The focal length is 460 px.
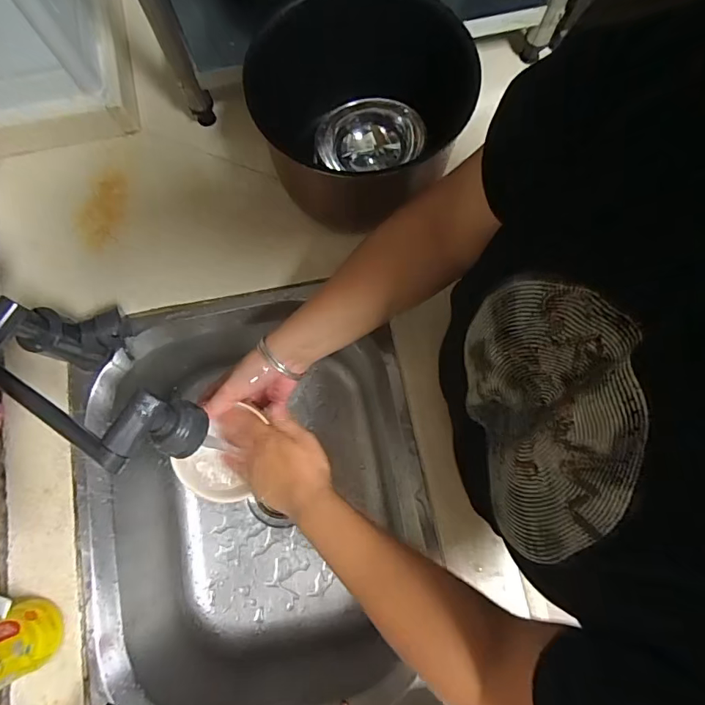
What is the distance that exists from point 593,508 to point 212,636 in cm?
61.8

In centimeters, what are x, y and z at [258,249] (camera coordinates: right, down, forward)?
(-12.4, -13.5, 59.7)

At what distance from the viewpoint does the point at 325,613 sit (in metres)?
0.674

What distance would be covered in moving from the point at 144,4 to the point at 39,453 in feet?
1.662

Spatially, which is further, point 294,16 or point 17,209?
point 17,209

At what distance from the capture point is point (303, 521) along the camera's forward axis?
1.422 ft

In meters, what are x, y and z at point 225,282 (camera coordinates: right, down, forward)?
(-0.163, -0.090, 0.584)

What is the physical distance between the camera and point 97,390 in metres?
0.562

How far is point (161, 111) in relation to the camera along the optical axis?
65.3 cm

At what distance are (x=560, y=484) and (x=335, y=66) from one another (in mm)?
517

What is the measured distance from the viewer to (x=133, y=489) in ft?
1.929

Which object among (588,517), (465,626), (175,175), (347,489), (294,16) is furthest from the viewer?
(347,489)

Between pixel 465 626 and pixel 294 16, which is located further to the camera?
pixel 294 16

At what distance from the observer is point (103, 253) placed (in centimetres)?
60.5

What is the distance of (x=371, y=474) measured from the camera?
72.3 cm

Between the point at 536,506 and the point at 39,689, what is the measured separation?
0.569m

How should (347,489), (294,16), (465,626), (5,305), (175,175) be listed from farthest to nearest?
(347,489), (175,175), (294,16), (5,305), (465,626)

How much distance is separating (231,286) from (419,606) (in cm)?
41.5

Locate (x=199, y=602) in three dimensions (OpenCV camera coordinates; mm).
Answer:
(-227, 369, 683)

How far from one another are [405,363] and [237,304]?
0.224 m

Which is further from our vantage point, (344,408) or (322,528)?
(344,408)

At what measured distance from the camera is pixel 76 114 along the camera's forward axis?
0.598 m

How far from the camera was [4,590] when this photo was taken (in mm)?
517
